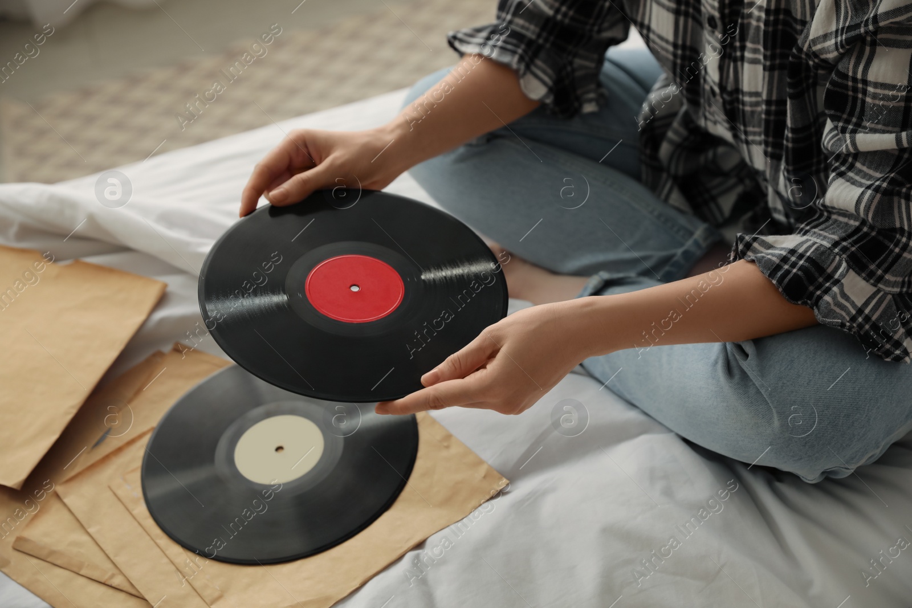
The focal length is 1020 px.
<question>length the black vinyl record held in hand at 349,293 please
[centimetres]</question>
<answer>About 29.8 cm.</answer>
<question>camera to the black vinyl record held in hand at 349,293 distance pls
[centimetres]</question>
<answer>100.3 cm from the camera.</answer>
